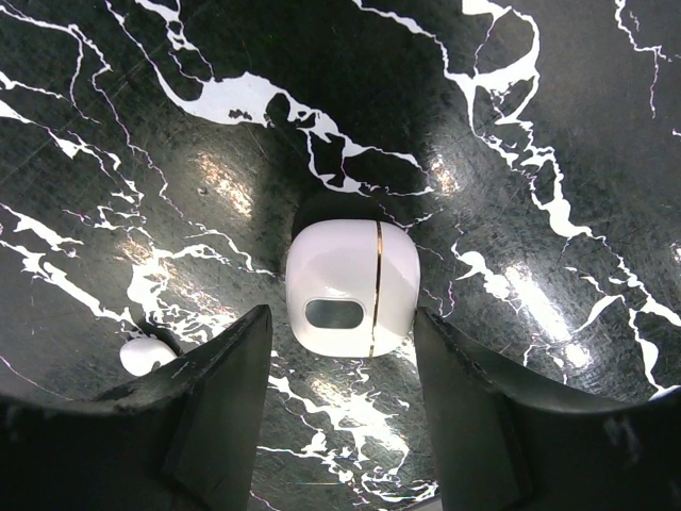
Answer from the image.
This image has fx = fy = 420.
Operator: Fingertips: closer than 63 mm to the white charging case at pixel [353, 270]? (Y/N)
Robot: Y.
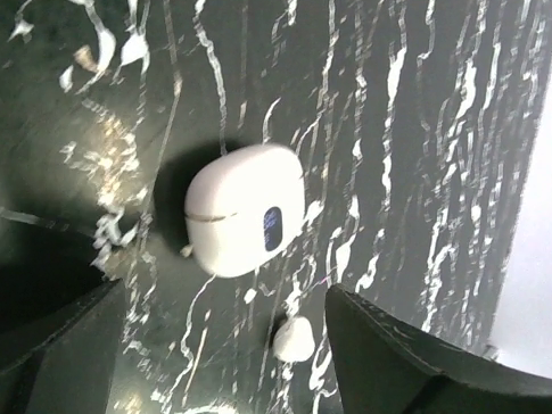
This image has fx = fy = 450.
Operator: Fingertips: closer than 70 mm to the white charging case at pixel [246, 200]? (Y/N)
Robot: Y.
